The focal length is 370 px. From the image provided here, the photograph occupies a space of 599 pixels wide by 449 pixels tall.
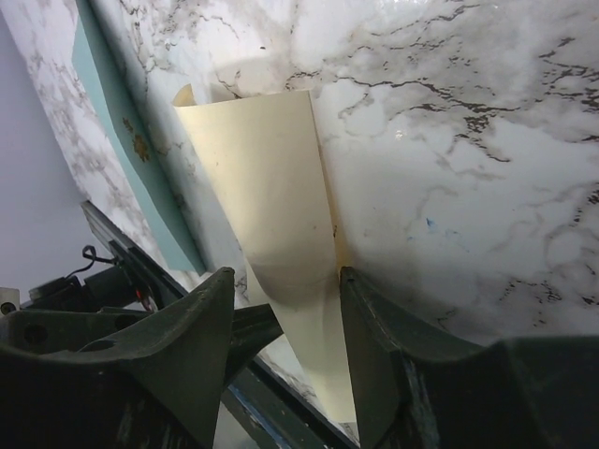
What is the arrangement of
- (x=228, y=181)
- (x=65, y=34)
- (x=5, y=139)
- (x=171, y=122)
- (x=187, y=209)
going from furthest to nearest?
(x=5, y=139) > (x=65, y=34) > (x=187, y=209) > (x=171, y=122) > (x=228, y=181)

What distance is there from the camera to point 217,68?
0.165m

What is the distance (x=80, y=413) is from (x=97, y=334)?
4.51 inches

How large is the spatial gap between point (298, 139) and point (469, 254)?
0.069 metres

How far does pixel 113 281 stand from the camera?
517mm

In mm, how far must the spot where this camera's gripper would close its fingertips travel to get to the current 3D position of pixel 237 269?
100

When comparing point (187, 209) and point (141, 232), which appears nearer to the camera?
point (187, 209)

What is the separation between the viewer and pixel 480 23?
7.9 cm

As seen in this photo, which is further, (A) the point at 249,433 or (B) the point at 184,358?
(A) the point at 249,433

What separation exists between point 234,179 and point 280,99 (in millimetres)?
37

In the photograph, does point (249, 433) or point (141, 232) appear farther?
point (141, 232)

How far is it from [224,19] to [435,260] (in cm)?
12.4

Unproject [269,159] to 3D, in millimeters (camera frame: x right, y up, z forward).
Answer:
(-12, 25, 137)

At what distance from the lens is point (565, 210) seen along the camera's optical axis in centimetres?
8.1

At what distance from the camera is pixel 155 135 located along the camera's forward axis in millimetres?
258

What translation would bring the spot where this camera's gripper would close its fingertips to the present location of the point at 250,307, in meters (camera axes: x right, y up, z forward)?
(-0.019, -0.020, 0.032)

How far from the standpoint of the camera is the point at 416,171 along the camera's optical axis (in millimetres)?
107

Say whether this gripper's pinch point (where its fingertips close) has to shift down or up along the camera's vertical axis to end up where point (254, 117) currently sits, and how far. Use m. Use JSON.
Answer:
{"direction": "up", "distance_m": 0.059}

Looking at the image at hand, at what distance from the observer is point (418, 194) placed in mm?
109

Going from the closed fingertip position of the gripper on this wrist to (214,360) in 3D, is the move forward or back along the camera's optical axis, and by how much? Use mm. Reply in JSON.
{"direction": "back", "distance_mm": 39}

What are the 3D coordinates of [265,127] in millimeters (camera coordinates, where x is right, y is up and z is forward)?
(-13, 36, 133)

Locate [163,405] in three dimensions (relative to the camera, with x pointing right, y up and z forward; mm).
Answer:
(-27, -35, 71)

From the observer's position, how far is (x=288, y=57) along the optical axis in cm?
12.8

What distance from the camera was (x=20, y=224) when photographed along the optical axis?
67.5 cm

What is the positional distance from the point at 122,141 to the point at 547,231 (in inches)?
9.19

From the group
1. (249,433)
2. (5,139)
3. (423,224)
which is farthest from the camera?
(5,139)

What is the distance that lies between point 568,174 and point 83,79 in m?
0.395
